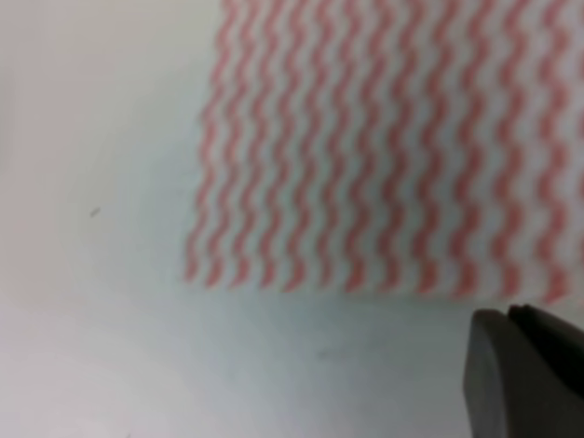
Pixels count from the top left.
<question>please estimate depth for pixel 345,70</question>
<answer>about 256 millimeters</answer>
<question>Tell me the depth offset from pixel 335,253 to pixel 28,253.</question>
<answer>about 93 millimeters</answer>
<question>Pixel 312,396 — depth?</question>
<answer>about 232 millimeters</answer>
<question>In this picture, how far from the camera is pixel 311,63?</question>
<answer>about 265 millimeters</answer>
<question>I'd like the distance from the camera to pixel 178,355.</question>
<answer>about 267 millimeters</answer>
<question>Let me know the depth of pixel 152,389.</question>
<answer>about 270 millimeters</answer>
<question>how far between pixel 152,389 and pixel 345,70</question>
<answer>about 174 millimeters</answer>
